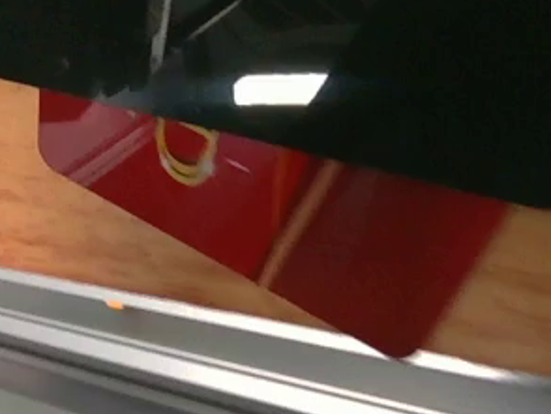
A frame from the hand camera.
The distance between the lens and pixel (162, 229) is 9.1 cm.
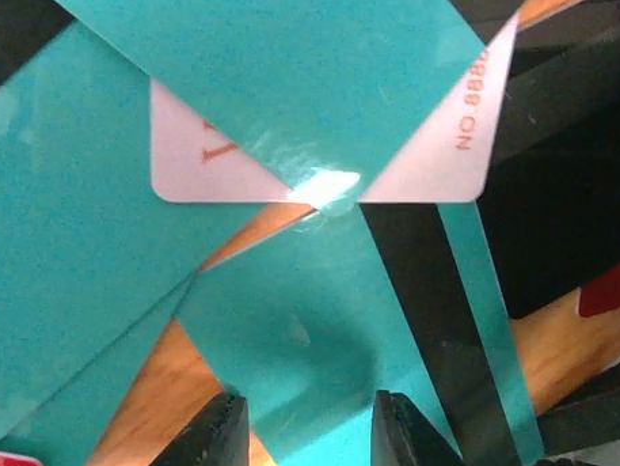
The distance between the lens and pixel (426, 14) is 7.6 cm.
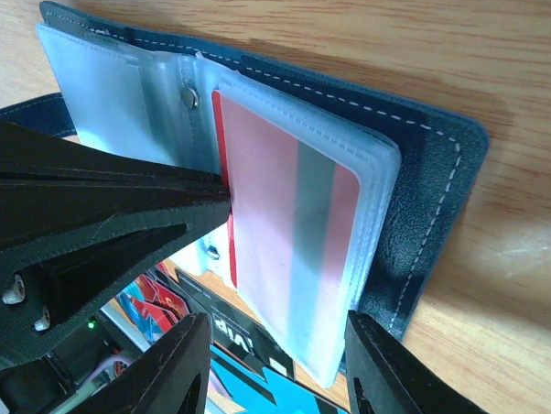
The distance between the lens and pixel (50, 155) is 9.0 cm.
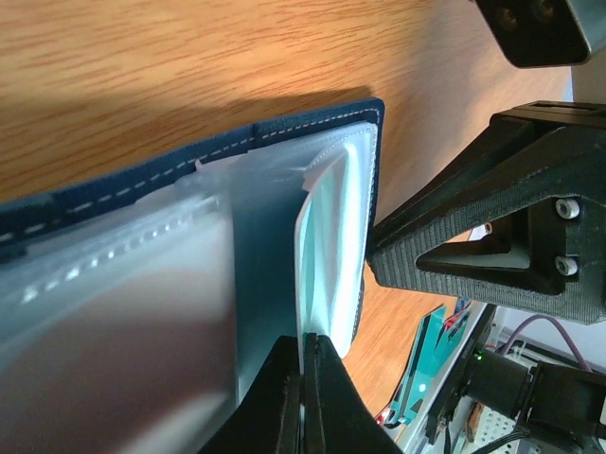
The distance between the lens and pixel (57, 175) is 5.7 cm.
